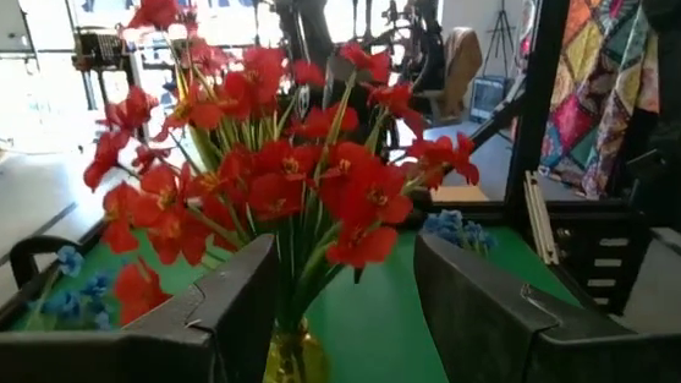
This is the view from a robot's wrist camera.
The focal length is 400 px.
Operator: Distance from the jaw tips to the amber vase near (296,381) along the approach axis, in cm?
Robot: approx. 13.3 centimeters
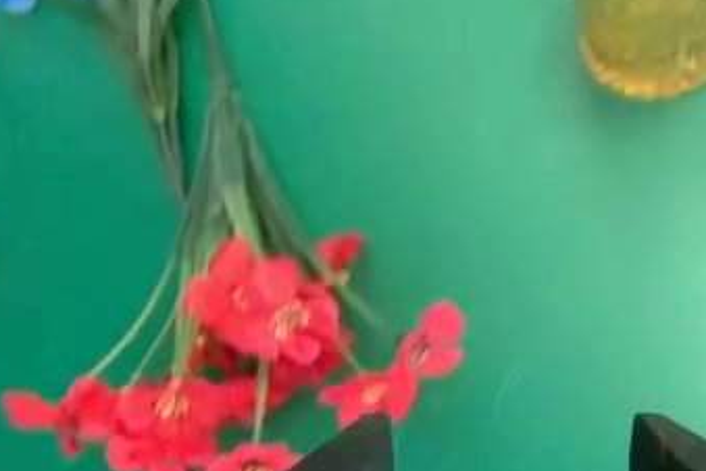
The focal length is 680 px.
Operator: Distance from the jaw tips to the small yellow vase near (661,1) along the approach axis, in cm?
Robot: approx. 14.1 centimeters
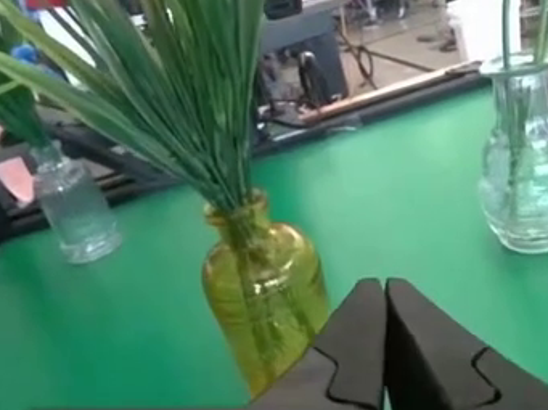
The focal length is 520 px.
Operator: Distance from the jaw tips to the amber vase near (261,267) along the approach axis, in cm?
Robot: approx. 14.5 centimeters
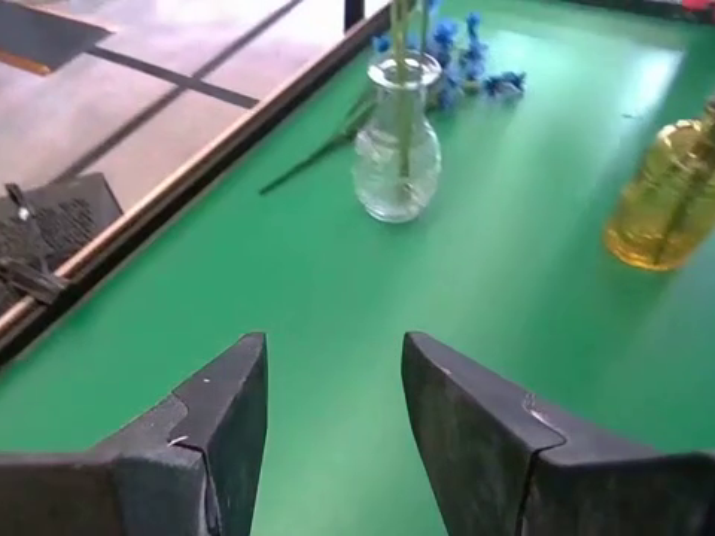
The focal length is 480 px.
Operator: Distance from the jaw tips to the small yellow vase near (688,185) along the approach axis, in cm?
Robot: approx. 22.5 centimeters
